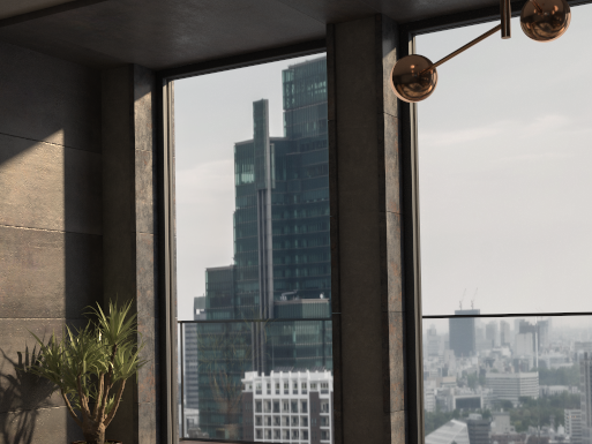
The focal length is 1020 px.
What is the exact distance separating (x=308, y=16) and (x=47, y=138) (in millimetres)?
1968

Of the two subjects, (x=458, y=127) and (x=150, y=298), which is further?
(x=150, y=298)

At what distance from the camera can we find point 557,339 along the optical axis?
5919 mm

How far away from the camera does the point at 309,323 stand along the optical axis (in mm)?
6716

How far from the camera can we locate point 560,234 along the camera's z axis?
5.96 m

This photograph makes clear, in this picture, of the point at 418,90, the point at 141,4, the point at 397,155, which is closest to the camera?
the point at 418,90

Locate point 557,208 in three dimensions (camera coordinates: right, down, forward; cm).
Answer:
(149, -7, 598)

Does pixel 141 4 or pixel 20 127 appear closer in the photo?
pixel 141 4

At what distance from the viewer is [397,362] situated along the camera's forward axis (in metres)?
6.19

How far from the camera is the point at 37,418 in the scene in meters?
6.58

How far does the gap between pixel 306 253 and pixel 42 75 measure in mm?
2159

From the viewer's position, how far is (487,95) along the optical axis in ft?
20.5

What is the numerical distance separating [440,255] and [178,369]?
2.12 m

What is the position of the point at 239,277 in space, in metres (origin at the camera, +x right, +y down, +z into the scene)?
(-0.39, 0.38, 7.02)

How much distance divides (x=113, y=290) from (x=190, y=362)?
0.76 metres

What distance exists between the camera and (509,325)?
6.06 metres

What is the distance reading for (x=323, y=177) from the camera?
22.2ft

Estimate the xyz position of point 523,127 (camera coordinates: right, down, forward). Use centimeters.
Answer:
(132, -55, 612)

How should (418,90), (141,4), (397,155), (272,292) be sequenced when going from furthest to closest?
1. (272,292)
2. (397,155)
3. (141,4)
4. (418,90)

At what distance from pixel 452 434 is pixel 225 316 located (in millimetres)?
1795

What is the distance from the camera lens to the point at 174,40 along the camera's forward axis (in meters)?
6.73

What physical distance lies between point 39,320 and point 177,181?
143 cm

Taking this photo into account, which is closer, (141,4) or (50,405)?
(141,4)
